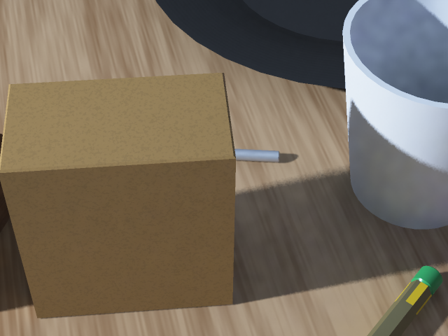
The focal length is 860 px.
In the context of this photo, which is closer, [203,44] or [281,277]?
[281,277]

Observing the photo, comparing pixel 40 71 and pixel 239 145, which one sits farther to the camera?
pixel 40 71

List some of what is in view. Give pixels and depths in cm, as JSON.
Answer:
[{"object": "box", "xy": [122, 192], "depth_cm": 31.2}]

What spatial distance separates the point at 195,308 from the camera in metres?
0.37

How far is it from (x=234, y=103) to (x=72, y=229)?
0.16 m

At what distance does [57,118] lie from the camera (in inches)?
12.49

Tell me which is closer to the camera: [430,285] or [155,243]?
[155,243]

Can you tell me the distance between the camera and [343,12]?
19.98 inches

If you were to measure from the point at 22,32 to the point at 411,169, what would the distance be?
251 mm

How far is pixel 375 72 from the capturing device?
405mm

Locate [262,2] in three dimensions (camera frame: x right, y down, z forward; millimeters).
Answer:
(23, -99, 514)

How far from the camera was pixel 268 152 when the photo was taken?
16.77 inches

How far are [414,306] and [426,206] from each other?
0.05 metres

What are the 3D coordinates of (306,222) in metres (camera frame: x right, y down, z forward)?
(0.039, 0.025, 0.403)

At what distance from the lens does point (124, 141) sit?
30.9 cm

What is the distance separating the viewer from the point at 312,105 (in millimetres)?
458

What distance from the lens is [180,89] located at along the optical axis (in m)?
0.33

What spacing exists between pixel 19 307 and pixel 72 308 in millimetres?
25
